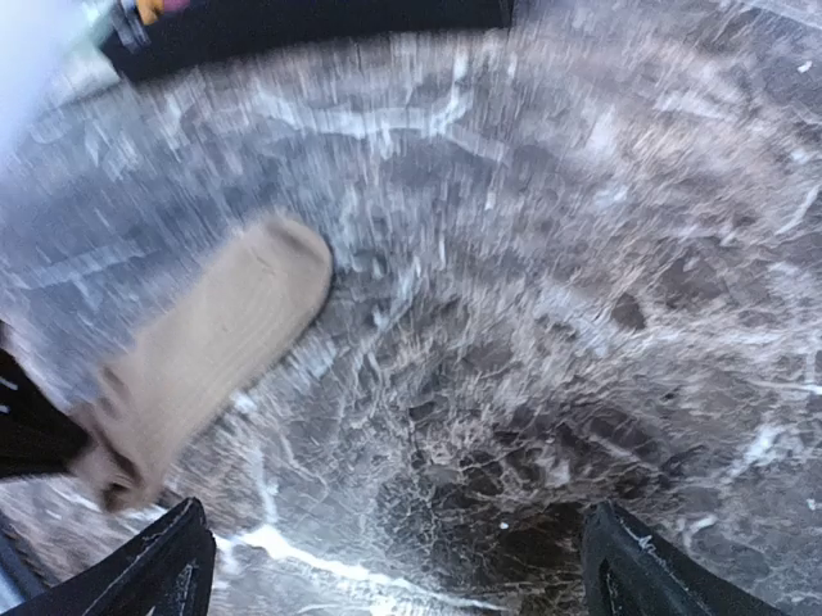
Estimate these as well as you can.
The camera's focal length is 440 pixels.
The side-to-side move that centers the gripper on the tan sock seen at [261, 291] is 71 millimeters left.
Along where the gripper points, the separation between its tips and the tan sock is 137 millimeters.
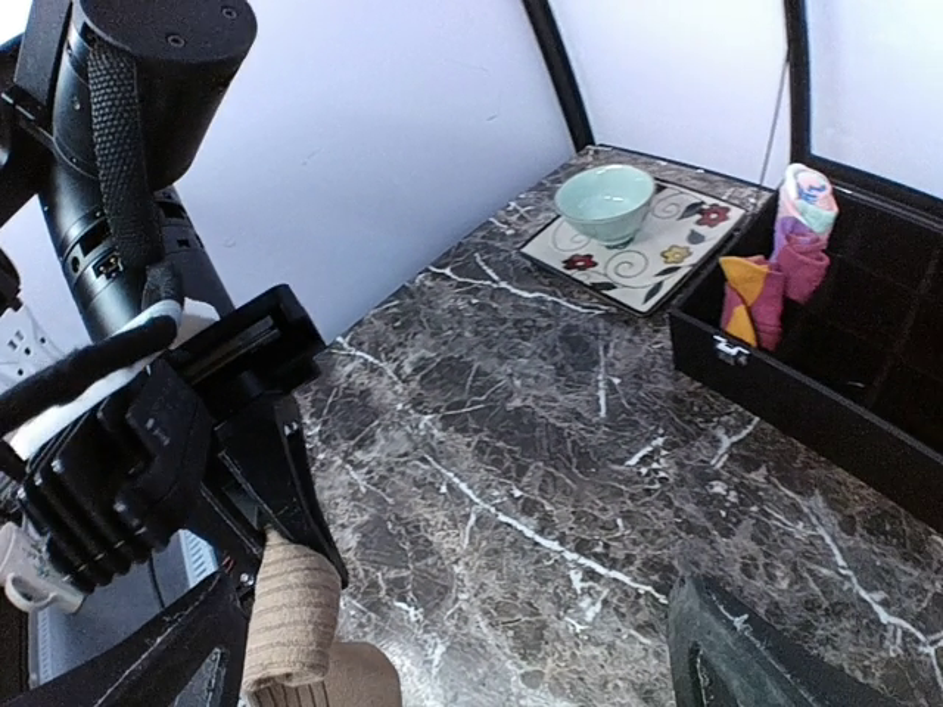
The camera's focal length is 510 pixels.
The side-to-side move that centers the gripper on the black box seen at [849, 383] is 317 millimeters right.
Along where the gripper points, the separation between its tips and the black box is 222 millimeters.
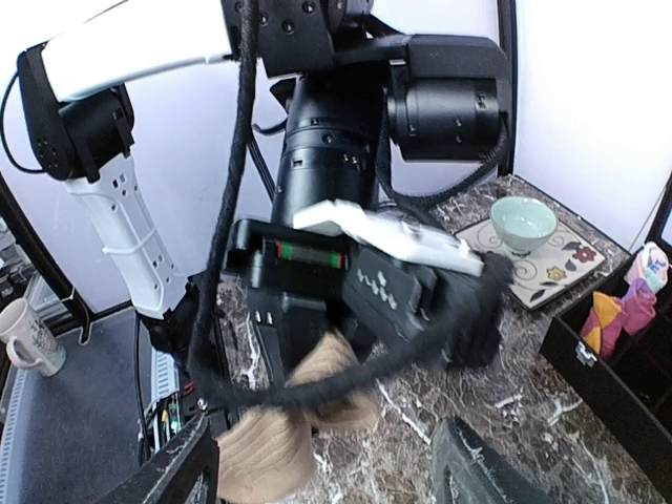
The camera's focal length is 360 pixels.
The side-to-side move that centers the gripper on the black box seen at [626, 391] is 321 millimeters right.
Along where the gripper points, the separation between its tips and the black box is 121 millimeters.
